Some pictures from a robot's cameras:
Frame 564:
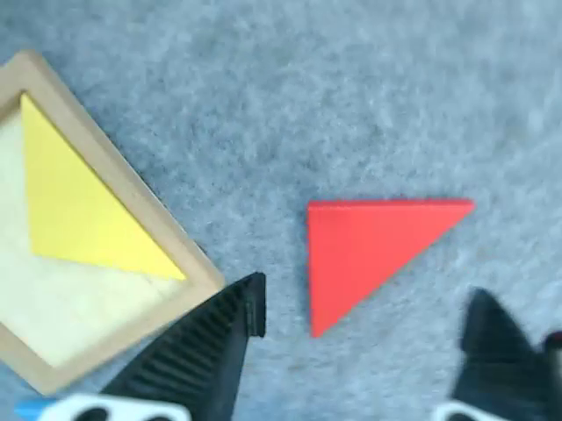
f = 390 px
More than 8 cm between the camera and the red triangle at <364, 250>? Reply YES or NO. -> YES
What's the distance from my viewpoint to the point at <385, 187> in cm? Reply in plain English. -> From the lens, the point at <385, 187> is about 16.8 cm away.
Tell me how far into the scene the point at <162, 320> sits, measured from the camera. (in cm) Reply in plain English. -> The point at <162, 320> lies at roughly 18.9 cm from the camera.
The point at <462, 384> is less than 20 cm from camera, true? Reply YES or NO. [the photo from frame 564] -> YES
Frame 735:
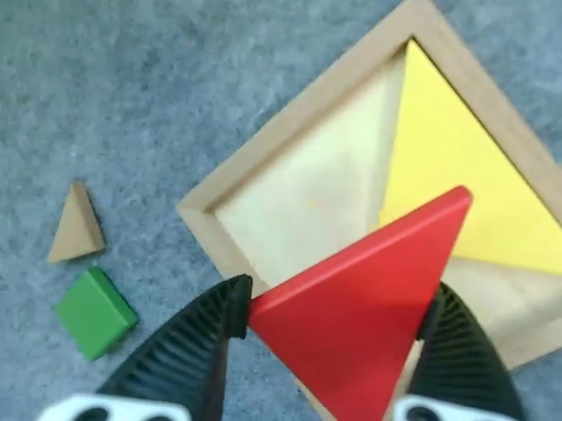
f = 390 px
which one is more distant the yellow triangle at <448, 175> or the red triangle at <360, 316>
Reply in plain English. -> Of the yellow triangle at <448, 175> and the red triangle at <360, 316>, the more remote from the camera is the yellow triangle.
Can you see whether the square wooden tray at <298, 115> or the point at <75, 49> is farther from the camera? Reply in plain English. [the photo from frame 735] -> Between the point at <75, 49> and the square wooden tray at <298, 115>, the one that lies farther from the camera is the point at <75, 49>.
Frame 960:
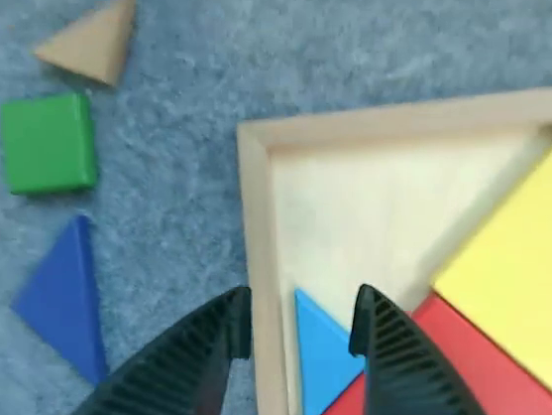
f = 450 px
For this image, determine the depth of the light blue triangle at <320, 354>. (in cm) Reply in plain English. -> The image puts the light blue triangle at <320, 354> at a depth of 15.3 cm.
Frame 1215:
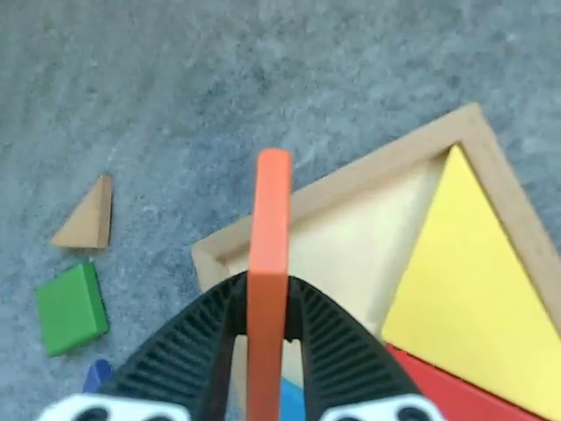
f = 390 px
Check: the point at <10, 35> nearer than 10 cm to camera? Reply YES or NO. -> NO
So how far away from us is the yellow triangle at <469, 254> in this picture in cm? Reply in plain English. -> The estimated depth of the yellow triangle at <469, 254> from the camera is 12.6 cm.
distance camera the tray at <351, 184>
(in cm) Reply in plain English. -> From where the picture was taken, the tray at <351, 184> is about 14.5 cm away.
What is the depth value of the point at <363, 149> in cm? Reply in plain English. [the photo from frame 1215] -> The estimated depth of the point at <363, 149> from the camera is 15.3 cm.
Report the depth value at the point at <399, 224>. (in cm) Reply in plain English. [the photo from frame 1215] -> The depth of the point at <399, 224> is 14.2 cm.
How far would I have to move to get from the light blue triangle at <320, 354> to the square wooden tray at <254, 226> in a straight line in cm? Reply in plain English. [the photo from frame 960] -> Going straight from the light blue triangle at <320, 354> to the square wooden tray at <254, 226> covers 5.0 cm.
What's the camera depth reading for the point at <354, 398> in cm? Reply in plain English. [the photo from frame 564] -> The depth of the point at <354, 398> is 21.2 cm.
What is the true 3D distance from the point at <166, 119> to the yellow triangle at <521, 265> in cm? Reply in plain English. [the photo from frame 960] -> The straight-line distance between the point at <166, 119> and the yellow triangle at <521, 265> is 13.4 cm.
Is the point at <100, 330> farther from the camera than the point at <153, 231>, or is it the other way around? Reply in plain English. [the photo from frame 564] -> Measured from the camera, the farther of the point at <100, 330> and the point at <153, 231> is the point at <100, 330>.
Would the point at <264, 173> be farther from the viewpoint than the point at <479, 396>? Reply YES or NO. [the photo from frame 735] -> YES
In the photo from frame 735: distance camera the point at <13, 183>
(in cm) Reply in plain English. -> Measured from the camera, the point at <13, 183> is 21.2 cm away.
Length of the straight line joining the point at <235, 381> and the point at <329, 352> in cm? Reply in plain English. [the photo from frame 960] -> The estimated distance from the point at <329, 352> to the point at <235, 381> is 4.1 cm.
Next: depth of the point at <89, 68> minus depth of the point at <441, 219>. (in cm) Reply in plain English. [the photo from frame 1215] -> Seen from the camera, the point at <89, 68> lies further off than the point at <441, 219> by about 8.5 cm.
